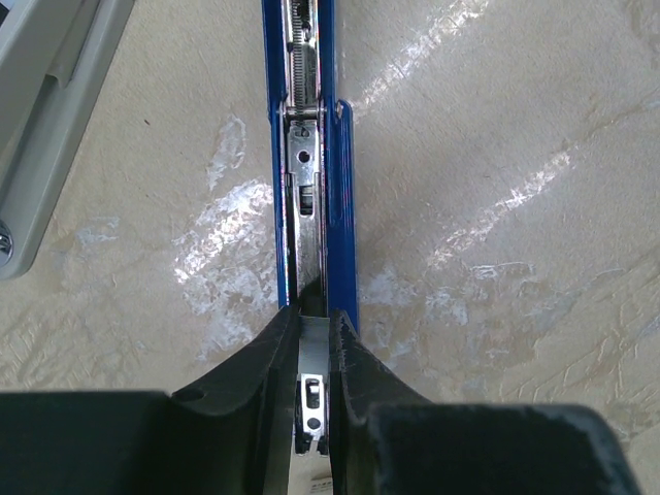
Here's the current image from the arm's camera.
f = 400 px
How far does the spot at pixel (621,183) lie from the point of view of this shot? The depth is 0.159 metres.
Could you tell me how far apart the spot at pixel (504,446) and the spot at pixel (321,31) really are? The distance is about 0.141 metres.
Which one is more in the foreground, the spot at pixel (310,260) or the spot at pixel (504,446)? I'd say the spot at pixel (504,446).
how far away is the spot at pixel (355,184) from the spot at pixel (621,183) 0.107 metres
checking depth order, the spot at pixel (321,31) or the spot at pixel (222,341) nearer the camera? The spot at pixel (321,31) is closest.
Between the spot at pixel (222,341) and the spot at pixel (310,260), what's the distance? Just about 0.074 metres.
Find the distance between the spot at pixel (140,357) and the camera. 0.200 metres from the camera.
